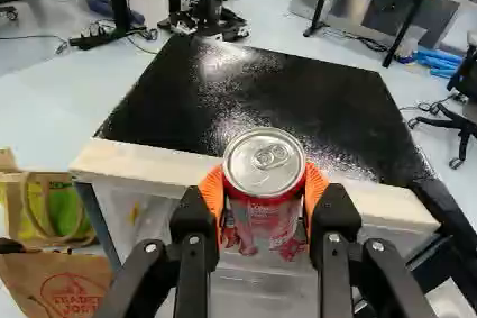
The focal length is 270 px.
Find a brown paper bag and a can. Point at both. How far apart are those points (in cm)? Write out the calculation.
Brown paper bag: pixel (57, 287), depth ~ 68.1 cm
Can: pixel (265, 160), depth ~ 19.1 cm
Gap in the image plane ~ 65.3 cm
Depth gap = 68.1 - 19.1 = 49.0 cm
Distance = sqrt(gap in the image plane**2 + depth gap**2) = sqrt(65.3**2 + 49.0**2) = 81.6 cm
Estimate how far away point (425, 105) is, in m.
2.256
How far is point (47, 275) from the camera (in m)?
0.659
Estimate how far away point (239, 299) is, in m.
0.732
